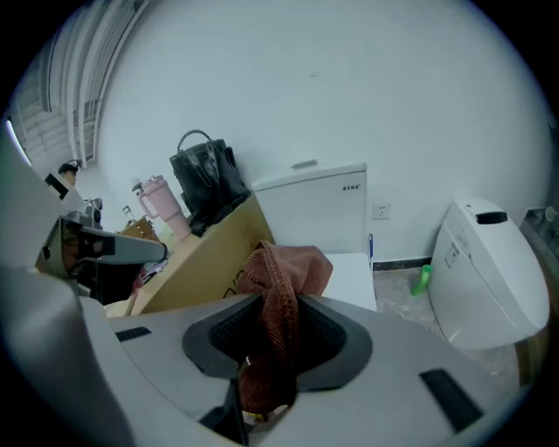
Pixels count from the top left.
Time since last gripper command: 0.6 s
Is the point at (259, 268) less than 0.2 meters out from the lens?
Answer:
Yes.
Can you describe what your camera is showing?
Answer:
A wide-angle view of a white-walled room shows a gripper with a reddish-brown cloth, with a white chest-like appliance, a smooth white toilet-like fixture, a black bag and a pink tumbler behind it.
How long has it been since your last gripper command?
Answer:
0.6 seconds.
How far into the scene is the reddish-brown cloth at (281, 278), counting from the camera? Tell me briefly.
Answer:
Its depth is about 0.097 meters.
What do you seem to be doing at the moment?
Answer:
Picking up or moving a cloth.
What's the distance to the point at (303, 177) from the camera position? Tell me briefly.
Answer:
The depth is 0.355 meters.
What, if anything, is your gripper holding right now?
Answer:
It is holding a reddish-brown cloth.
